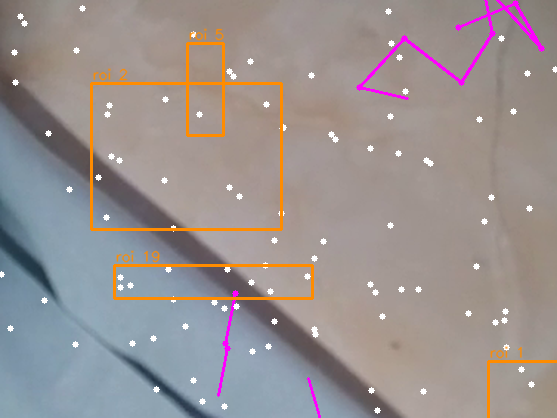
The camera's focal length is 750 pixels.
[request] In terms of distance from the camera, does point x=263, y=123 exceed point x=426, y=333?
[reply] Yes.
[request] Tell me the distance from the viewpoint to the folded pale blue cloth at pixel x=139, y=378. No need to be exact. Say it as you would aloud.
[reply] Five inches.
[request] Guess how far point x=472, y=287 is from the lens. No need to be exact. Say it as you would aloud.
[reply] Five inches.
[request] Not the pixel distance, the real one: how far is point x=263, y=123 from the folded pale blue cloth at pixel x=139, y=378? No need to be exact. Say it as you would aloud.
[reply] Two inches.
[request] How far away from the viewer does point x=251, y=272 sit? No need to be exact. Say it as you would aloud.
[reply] Five inches.
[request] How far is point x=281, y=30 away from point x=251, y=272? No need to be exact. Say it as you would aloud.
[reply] Two inches.
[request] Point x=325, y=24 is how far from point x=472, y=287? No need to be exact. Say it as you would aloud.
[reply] Two inches.
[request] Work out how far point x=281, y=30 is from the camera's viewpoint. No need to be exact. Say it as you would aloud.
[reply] Six inches.
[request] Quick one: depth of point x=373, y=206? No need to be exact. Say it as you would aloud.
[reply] Five inches.
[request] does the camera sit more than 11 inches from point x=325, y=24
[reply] No.
